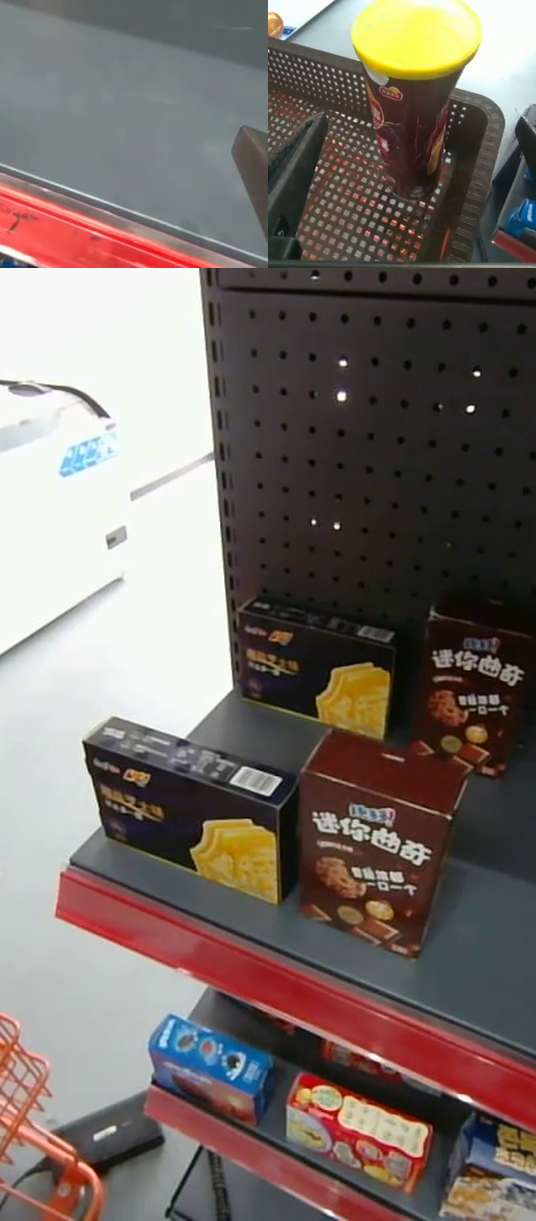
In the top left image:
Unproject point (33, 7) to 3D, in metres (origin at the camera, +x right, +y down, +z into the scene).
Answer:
(-0.082, -0.104, 0.360)

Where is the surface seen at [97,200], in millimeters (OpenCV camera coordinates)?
(-21, 38, 253)

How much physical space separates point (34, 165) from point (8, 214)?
34 millimetres

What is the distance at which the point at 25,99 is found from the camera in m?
0.29

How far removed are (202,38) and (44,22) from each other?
0.402 ft

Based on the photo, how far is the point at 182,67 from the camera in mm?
340

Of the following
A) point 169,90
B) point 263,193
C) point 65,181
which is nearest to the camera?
point 263,193

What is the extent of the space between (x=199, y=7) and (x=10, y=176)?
227 mm

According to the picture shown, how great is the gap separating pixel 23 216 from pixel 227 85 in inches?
6.69

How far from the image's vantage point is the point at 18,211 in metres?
0.26

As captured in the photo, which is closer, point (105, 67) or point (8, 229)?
point (8, 229)

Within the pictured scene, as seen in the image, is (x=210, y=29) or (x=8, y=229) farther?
(x=210, y=29)

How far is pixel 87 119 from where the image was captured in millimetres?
292

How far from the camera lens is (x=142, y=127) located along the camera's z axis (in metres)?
0.29

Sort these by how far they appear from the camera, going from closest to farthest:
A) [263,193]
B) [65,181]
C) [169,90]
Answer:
[263,193] → [65,181] → [169,90]

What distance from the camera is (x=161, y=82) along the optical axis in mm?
325

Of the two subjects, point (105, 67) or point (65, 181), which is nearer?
point (65, 181)

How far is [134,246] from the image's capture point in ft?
0.81

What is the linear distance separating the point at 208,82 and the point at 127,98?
0.06 m

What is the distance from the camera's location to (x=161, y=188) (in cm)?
26.2

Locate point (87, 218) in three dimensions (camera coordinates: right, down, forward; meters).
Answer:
(-0.026, 0.047, 0.246)

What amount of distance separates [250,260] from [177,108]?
11.2cm

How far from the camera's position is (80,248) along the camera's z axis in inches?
10.09
